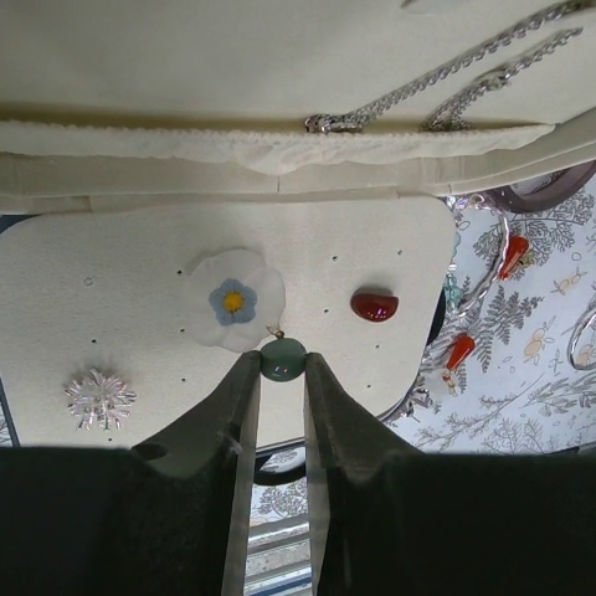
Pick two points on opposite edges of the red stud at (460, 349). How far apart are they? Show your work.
Real size: about 1.8 cm
Opposite edges: (448, 361), (472, 338)
Size in the image = sqrt((472 - 448)^2 + (361 - 338)^2) = 33 px
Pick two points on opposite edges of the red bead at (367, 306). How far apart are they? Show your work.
Real size: about 1.7 cm
Opposite edges: (350, 304), (395, 310)
Size in the image = sqrt((395 - 350)^2 + (310 - 304)^2) = 45 px
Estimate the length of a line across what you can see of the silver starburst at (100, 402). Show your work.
Real size: about 2.1 cm
Opposite edges: (65, 391), (129, 412)
Size in the image = sqrt((129 - 65)^2 + (412 - 391)^2) = 67 px
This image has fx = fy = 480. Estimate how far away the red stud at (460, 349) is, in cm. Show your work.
Depth = focal length * real size / size in the image = 480 * 1.8 / 33 = 26.2 cm
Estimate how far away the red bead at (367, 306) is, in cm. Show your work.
Depth = focal length * real size / size in the image = 480 * 1.7 / 45 = 18.1 cm
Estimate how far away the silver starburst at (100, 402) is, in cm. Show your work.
Depth = focal length * real size / size in the image = 480 * 2.1 / 67 = 15.0 cm
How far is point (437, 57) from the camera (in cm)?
8.7
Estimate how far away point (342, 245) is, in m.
0.158
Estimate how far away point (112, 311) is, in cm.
14.0
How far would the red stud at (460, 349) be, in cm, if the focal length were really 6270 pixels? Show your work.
Depth = focal length * real size / size in the image = 6270 * 1.8 / 33 = 342.0 cm
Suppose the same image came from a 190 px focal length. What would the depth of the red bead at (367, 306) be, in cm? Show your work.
Depth = focal length * real size / size in the image = 190 * 1.7 / 45 = 7.2 cm
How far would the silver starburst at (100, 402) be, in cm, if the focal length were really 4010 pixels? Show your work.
Depth = focal length * real size / size in the image = 4010 * 2.1 / 67 = 125.7 cm
